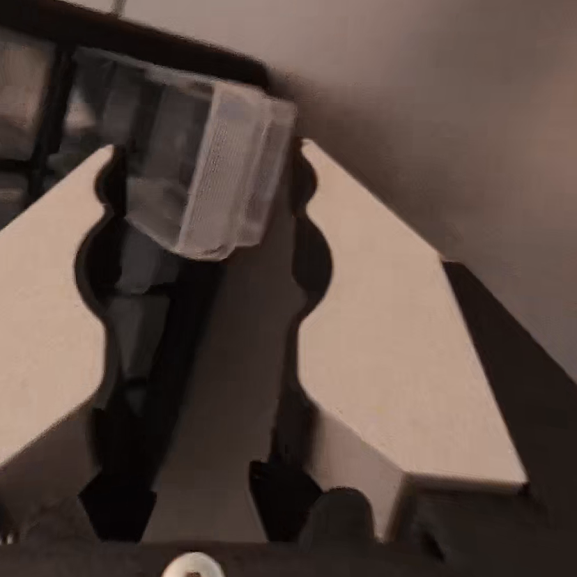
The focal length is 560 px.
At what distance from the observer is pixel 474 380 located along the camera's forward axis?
0.08 m

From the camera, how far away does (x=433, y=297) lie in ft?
0.30

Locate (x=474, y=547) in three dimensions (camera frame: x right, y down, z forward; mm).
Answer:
(18, 25, 65)

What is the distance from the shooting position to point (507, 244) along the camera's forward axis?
20.0 centimetres

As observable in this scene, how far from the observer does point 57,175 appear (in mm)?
237

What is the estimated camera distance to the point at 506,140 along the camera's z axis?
19.8 cm

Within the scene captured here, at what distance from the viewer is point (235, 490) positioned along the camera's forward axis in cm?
31.0

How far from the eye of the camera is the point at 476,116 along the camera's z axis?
0.20m

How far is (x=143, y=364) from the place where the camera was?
32.3cm

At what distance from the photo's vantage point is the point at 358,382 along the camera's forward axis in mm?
78
